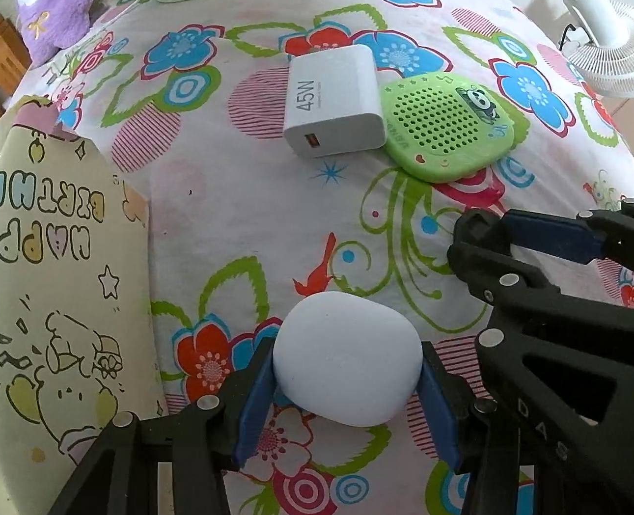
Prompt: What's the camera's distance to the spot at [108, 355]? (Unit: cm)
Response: About 8.4 centimeters

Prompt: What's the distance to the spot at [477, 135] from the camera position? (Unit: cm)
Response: About 14.4 centimeters

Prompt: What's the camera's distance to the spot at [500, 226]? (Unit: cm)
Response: About 12.9 centimeters

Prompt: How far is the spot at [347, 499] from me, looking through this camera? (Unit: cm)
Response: About 10.5 centimeters

